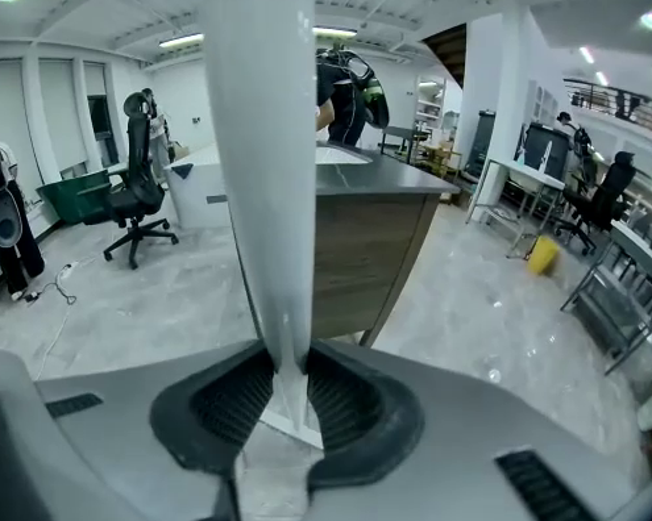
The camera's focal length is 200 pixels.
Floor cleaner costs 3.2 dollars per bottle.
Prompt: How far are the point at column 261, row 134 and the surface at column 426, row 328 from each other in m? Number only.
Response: 1.16

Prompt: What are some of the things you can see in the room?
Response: Office chairs, desks, a yellow bin, a person and a cable

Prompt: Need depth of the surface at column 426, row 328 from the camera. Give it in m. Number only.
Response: 1.00

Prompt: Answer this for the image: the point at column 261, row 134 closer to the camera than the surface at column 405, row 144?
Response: yep

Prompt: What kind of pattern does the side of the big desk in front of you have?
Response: It has a brown wood-grain pattern.

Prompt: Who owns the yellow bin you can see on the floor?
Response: I can't tell from the photo who owns it.

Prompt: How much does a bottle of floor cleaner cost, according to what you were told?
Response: 3.2 dollars

